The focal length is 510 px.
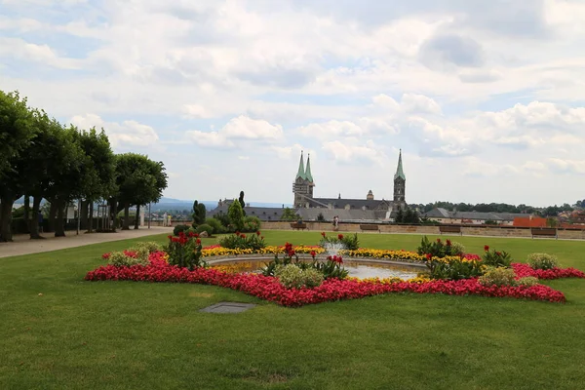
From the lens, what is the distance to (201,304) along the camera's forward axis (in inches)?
424

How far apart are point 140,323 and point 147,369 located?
8.25 feet

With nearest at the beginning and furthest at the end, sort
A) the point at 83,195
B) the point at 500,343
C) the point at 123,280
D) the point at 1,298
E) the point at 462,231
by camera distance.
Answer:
1. the point at 500,343
2. the point at 1,298
3. the point at 123,280
4. the point at 83,195
5. the point at 462,231

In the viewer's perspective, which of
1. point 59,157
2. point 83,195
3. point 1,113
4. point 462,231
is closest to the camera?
point 1,113

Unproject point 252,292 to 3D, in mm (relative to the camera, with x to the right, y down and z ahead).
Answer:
(-937, 2269, 11906)

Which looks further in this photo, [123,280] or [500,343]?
[123,280]

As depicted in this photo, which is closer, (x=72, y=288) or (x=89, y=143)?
(x=72, y=288)

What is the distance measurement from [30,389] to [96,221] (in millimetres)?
46734

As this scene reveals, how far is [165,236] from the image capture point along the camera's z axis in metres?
37.4

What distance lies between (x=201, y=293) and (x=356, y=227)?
39.8 meters

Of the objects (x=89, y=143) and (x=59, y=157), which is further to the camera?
(x=89, y=143)

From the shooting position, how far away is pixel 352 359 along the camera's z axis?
23.4 feet

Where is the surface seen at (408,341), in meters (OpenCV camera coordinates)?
(1.81, 2.30, 8.07)

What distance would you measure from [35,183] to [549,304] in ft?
90.5

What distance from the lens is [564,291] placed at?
535 inches

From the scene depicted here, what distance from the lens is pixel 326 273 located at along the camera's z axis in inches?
544

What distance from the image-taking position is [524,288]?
12.4 metres

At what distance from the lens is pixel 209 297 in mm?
11570

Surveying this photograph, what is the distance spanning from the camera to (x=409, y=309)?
34.7 ft

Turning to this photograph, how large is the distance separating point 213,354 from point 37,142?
2545cm

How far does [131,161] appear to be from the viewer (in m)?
48.7

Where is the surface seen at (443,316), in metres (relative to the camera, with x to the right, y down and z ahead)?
(2.96, 2.38, 10.09)

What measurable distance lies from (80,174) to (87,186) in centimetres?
89
